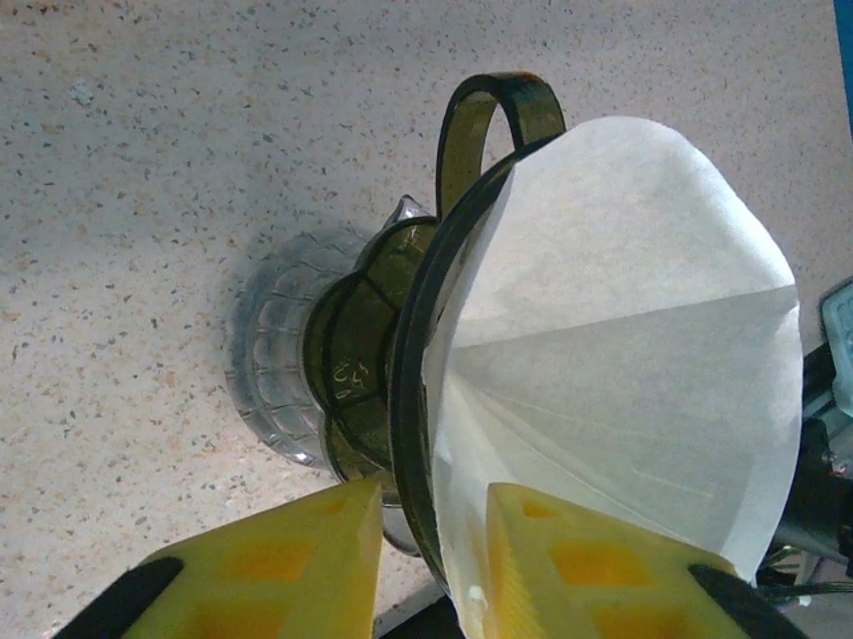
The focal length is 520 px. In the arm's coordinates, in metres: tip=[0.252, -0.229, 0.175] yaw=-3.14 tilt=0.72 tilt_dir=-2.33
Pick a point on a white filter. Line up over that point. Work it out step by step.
White filter: pixel (615, 362)
Going straight down, the gripper lands at: (433, 509)
Offset right in the picture ~ 0.042 m
Offset up in the picture ~ 0.025 m
Picture right, in the arm's axes = (cos(yaw), sin(yaw)) = (cos(-3.14), sin(-3.14)) = (-1.000, -0.002)
Picture up, in the arm's axes = (-sin(yaw), cos(yaw)) = (0.002, -1.000)
Move = offset right * picture right + offset up * picture up = 0.042 * (-1.000, -0.002) + 0.025 * (0.002, -1.000) = (-0.042, -0.025) m
Goal = tip + move = (0.252, -0.229) + (-0.042, -0.025) = (0.210, -0.254) m
Distance to move = sqrt((-0.042)**2 + (-0.025)**2) = 0.049 m
Already lined up (within 0.02 m)? 0.049 >= 0.02, so no
